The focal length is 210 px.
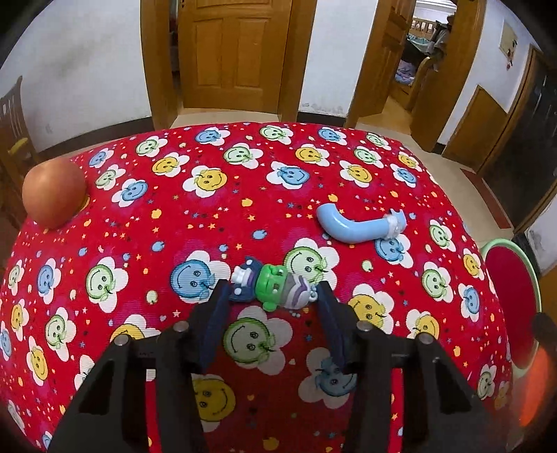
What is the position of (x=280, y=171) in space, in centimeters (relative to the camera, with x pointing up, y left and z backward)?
(5.3, -0.4, -18.6)

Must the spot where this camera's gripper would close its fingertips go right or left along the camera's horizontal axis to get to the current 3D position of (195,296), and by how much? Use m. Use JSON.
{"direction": "left", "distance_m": 0.047}

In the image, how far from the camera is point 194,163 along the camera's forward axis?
183mm

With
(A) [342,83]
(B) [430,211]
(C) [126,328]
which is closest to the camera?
(C) [126,328]

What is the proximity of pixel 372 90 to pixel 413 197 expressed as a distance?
1896mm

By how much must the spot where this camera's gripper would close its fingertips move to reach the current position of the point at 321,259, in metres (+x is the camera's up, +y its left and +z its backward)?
(0.016, -0.031, -0.008)

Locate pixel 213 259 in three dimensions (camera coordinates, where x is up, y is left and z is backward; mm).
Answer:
(-18, 39, -131)

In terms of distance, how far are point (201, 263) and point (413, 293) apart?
0.492ft

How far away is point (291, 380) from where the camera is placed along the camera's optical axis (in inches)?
3.67

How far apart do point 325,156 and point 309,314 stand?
0.531ft

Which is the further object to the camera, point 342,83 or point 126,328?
point 342,83

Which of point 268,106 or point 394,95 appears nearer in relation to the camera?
point 268,106

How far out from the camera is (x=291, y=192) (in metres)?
0.172

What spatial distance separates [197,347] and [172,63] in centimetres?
185.7

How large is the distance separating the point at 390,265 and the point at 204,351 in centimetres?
13.5

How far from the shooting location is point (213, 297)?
9.7 cm

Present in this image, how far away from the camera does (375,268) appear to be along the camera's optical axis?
0.456ft

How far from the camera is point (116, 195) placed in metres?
0.155

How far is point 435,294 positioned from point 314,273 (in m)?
0.103

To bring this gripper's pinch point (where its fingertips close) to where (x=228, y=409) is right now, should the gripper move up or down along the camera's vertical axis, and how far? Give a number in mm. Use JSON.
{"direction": "down", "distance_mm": 58}

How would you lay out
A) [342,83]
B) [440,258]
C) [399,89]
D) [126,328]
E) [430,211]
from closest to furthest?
1. [126,328]
2. [440,258]
3. [430,211]
4. [342,83]
5. [399,89]

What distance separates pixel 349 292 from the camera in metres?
0.126

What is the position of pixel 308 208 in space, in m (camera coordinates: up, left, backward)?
(0.018, -0.026, -0.166)

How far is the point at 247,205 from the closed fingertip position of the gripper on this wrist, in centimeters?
6.4

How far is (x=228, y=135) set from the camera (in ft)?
0.704

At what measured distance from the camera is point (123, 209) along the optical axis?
0.145 metres

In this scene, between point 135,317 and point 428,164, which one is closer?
point 135,317
